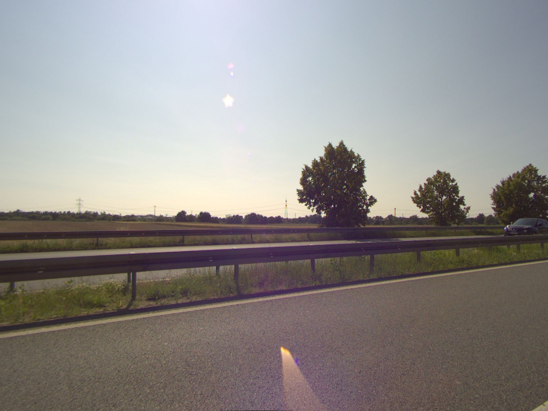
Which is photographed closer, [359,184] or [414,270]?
[414,270]

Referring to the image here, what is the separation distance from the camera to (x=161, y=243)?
52.7ft

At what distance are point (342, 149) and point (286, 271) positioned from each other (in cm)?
2103

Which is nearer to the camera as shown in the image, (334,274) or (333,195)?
(334,274)

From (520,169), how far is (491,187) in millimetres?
3725

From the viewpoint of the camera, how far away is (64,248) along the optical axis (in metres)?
13.9

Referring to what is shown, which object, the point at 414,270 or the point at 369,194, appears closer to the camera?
the point at 414,270

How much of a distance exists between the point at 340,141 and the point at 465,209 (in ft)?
57.9

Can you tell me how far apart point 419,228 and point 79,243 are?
24229mm

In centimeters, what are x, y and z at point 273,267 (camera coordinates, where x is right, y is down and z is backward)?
(-2, 139, -783)

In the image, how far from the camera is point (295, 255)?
7.24 meters

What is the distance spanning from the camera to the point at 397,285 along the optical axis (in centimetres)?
685

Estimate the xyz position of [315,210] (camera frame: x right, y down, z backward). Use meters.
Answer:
(3.45, 0.37, -27.97)

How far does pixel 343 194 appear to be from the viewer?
2720 cm

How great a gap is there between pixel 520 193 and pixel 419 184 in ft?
50.9

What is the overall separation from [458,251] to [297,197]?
18.7m

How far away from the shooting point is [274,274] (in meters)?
7.53

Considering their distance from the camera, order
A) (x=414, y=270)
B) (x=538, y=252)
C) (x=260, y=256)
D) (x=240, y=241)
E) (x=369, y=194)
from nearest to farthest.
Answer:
(x=260, y=256), (x=414, y=270), (x=538, y=252), (x=240, y=241), (x=369, y=194)

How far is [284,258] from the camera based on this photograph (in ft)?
23.4

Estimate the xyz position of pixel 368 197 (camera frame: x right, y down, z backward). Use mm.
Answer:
(7075, -554, -25556)

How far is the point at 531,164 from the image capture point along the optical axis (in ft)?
144

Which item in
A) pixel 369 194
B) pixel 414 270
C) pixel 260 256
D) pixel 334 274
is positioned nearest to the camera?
pixel 260 256

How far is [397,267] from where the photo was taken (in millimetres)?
8809
